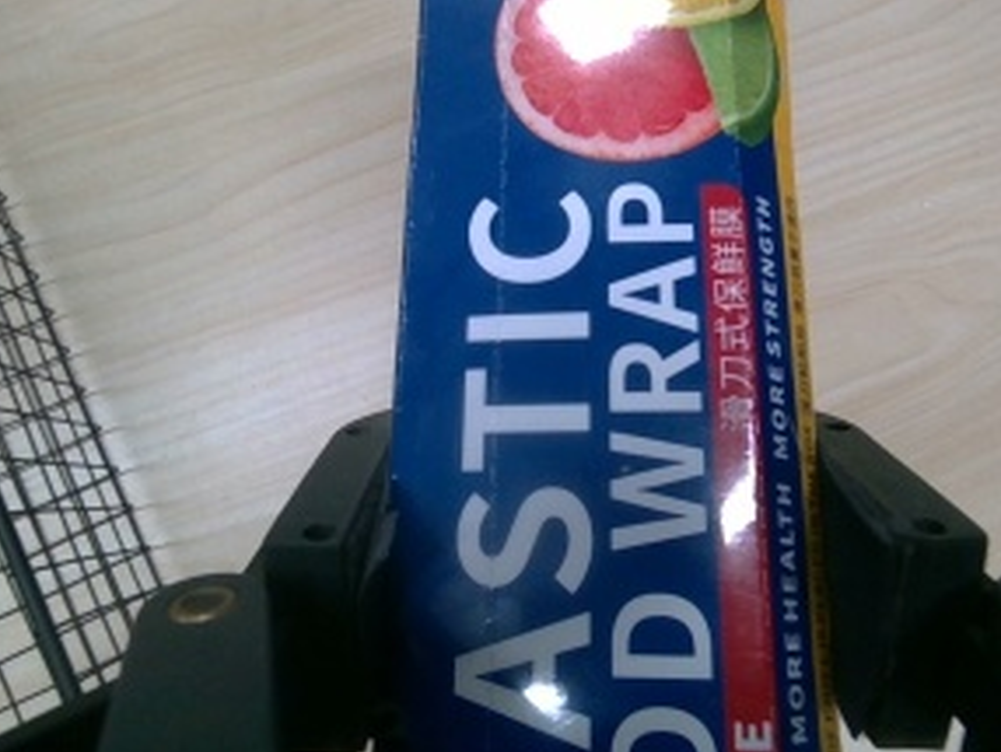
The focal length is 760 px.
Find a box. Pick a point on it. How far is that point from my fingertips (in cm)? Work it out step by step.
Where the fingertips would meet: at (583, 467), depth ~ 11.4 cm
Box: at (614, 669), depth ~ 7.8 cm
Forward = object depth - fingertip depth = 7.8 - 11.4 = -3.6 cm
Right of the fingertips ~ 0.0 cm
Down from the fingertips ~ 1.8 cm
Straight-line distance = sqrt(forward**2 + right**2 + down**2) = sqrt((-3.6)**2 + 0.0**2 + 1.8**2) = 4.0 cm
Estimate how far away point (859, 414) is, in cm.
26.0
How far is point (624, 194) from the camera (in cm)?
9.2
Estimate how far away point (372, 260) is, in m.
0.25
